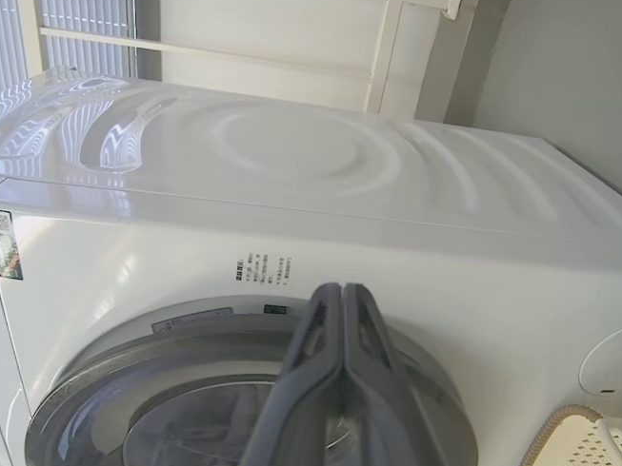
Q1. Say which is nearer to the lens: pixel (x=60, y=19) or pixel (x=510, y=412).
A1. pixel (x=510, y=412)

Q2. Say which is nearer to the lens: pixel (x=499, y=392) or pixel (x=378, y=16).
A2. pixel (x=499, y=392)

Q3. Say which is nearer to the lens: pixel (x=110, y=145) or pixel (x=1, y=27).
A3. pixel (x=110, y=145)

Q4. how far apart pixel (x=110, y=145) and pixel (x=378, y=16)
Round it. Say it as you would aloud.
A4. seventy-four centimetres

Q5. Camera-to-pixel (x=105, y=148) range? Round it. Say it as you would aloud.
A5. forty-five centimetres

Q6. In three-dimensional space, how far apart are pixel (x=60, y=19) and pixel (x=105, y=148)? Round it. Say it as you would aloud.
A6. seventy-three centimetres

